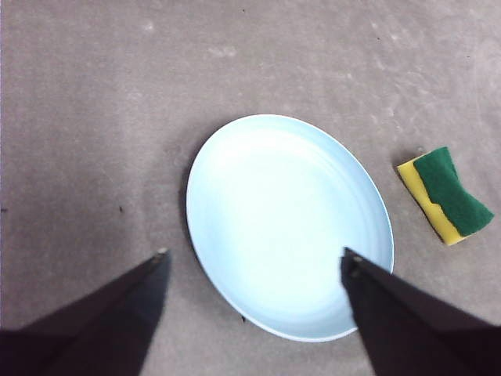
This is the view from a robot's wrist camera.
Input: Would the sponge be in the half of this photo touching the neighbouring image if the neighbour went on the right?
A) no
B) yes
Output: B)
Input: Is the pixel column number of the sponge lower than that of the image's centre column?
A) no
B) yes
Output: A)
